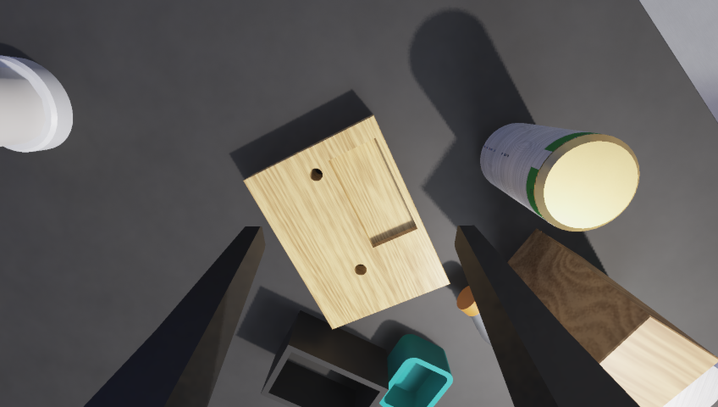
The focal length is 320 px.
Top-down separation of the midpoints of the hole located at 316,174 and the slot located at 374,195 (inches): 2
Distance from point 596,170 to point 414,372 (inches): 12
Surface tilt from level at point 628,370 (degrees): 0
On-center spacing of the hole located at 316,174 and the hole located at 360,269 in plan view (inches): 4
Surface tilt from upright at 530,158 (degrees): 0
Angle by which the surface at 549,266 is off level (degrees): 90
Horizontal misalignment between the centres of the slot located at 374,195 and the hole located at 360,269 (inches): 3
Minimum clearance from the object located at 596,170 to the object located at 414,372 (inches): 8
